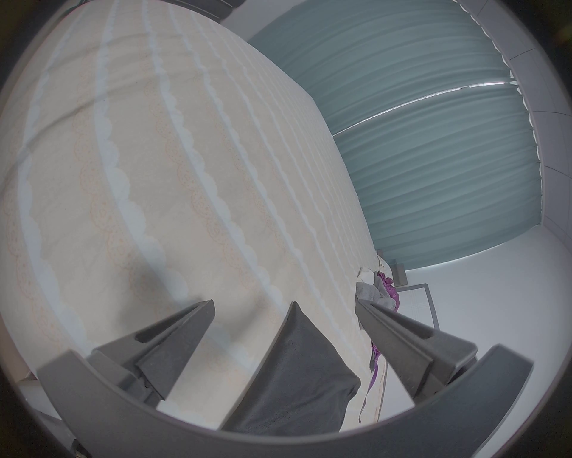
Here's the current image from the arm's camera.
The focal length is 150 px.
**Does the point at (175, 278) appear closer to the camera than the point at (394, 153) in this picture? (Y/N)**
Y.

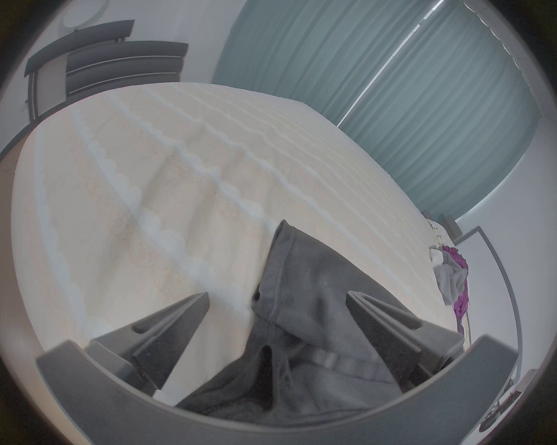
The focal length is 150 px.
**Does the point at (288, 239) appear closer to the camera than the point at (402, 214) in this picture? (Y/N)**
Y.

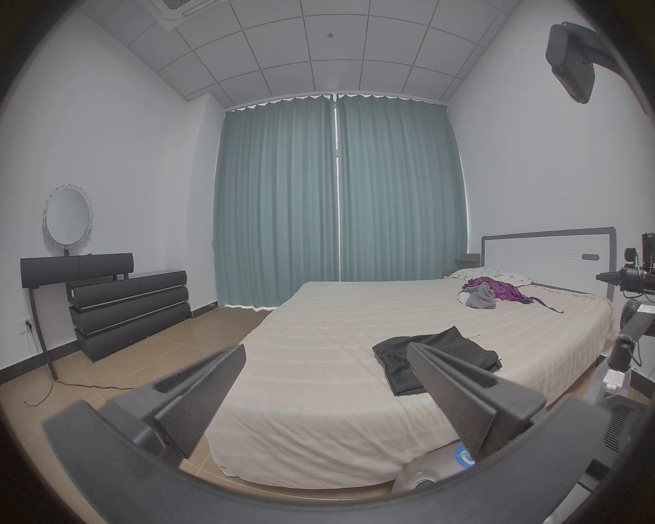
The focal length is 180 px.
**Does the point at (353, 209) appear closer to the camera than the point at (388, 416) in this picture? (Y/N)**
N.

